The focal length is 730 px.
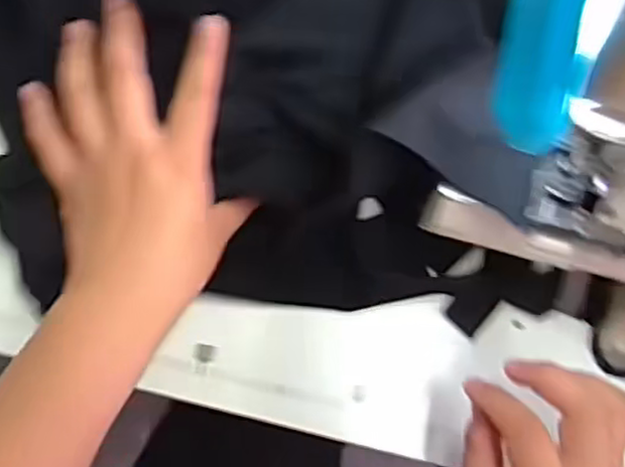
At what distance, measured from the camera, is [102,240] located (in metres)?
0.38

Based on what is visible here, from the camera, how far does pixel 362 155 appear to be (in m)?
0.44

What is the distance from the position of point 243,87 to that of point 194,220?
8.8 centimetres

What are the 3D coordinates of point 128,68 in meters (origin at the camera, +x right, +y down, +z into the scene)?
(-0.097, -0.085, 0.409)

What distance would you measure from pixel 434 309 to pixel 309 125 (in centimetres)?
13.8

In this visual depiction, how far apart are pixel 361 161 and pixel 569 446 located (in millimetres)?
199

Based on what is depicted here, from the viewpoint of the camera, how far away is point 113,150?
40.0cm

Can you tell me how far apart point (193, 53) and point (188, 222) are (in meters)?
0.09

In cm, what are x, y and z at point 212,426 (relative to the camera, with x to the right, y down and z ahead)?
(-7.6, 14.7, 54.2)

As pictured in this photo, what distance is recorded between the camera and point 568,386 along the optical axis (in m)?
0.34

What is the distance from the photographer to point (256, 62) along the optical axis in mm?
429

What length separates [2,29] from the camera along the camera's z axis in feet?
1.34

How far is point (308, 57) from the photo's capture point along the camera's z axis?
0.43 metres

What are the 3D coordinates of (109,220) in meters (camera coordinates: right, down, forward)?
(-0.104, -0.005, 0.384)

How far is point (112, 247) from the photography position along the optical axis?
382 millimetres

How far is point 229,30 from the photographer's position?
423 millimetres
